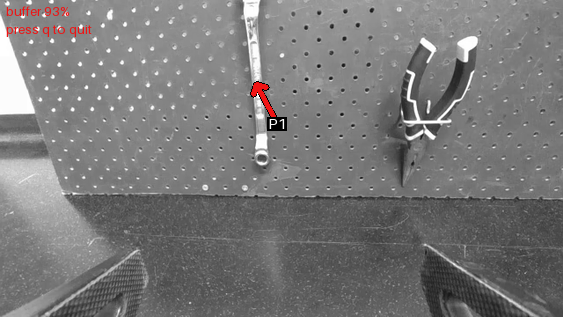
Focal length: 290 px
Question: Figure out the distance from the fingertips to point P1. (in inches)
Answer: 9.6 in

